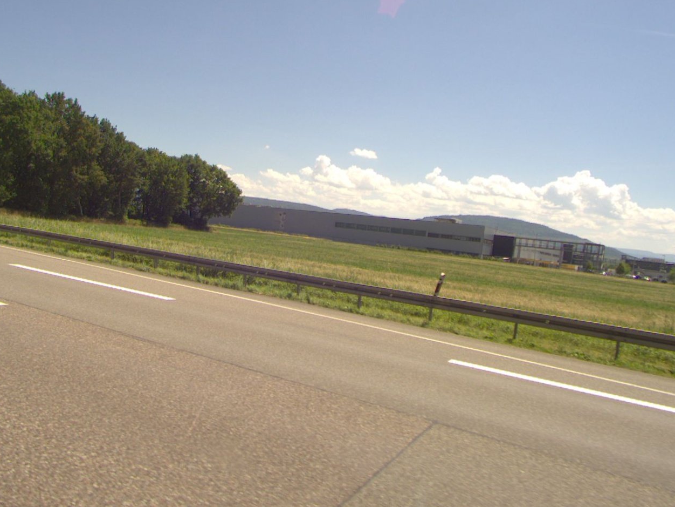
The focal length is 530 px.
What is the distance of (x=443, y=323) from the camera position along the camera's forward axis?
14.4m

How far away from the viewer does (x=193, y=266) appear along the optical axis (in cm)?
1970

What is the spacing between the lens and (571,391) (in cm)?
788

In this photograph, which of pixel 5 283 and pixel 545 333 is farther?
pixel 545 333

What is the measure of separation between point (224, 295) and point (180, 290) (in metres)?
1.15

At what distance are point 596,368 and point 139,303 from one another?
873 centimetres

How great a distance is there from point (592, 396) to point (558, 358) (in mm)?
3348

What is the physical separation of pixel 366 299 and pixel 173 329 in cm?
945

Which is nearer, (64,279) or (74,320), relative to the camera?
(74,320)

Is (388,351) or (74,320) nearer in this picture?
(74,320)

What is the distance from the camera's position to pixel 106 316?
325 inches

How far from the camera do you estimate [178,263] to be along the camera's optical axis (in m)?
17.5

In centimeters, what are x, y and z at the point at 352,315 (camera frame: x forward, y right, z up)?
(1339, 35, -148)

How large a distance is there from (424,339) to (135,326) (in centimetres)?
584

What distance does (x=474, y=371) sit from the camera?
8346 mm

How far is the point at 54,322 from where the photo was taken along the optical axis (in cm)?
712

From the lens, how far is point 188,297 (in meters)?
12.2

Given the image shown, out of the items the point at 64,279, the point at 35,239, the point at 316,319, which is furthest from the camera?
the point at 35,239

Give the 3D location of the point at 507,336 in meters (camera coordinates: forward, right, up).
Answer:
(13.73, 4.09, -1.94)

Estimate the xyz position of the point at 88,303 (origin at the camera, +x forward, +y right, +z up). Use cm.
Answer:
(913, -447, -87)

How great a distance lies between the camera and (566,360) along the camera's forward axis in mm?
10980

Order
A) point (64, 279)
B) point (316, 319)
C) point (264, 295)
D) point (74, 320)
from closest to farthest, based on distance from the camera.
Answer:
point (74, 320), point (316, 319), point (64, 279), point (264, 295)

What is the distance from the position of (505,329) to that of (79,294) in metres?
10.7
